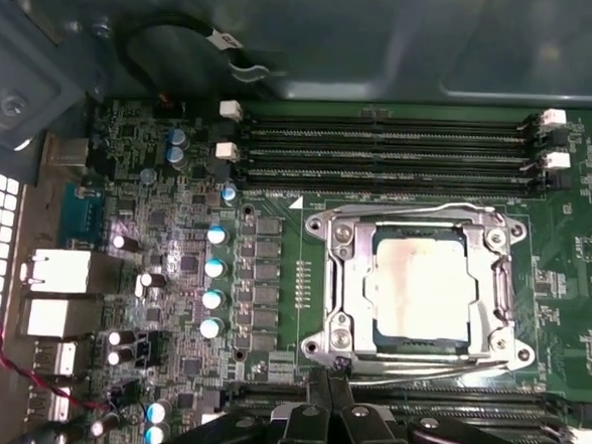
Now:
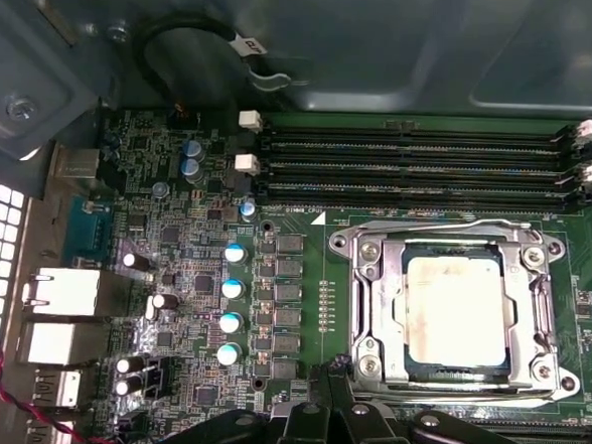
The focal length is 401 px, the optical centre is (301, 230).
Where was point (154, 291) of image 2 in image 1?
[143, 270]
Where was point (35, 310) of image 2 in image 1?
[32, 288]
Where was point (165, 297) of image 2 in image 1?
[153, 276]
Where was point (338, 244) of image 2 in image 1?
[314, 226]
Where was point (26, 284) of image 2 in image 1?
[23, 264]
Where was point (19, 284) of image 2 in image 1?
[17, 264]
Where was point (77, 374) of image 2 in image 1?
[72, 345]
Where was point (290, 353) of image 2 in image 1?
[268, 327]
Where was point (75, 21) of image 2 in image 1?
[59, 22]
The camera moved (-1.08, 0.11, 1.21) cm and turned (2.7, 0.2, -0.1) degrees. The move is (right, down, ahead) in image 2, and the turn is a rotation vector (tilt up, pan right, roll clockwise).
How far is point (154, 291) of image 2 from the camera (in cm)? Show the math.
Match in image 1: (143, 270)
Lens distortion: small
Corrected for the turn = (143, 270) rotated by (-2.7, -0.2, 0.1) degrees = (140, 289)
Disparity in x = 140 - 154 = -14 px
Pixels from centre = 140 - 301 = -161 px
Depth = (focal length * move right - pixels from centre * move ahead) / disparity = (401 * (-1.08) - (-161) * 1.21) / (-14) = (-433.08 - (-194.81)) / (-14) = -238.27 / (-14) = 17.0 cm
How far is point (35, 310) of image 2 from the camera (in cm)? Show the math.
Match in image 1: (32, 288)
Lens distortion: small
Corrected for the turn = (32, 288) rotated by (-2.7, -0.2, 0.1) degrees = (28, 307)
Disparity in x = 28 - 35 = -7 px, too small to triangulate
Depth ≈ 14.3 cm
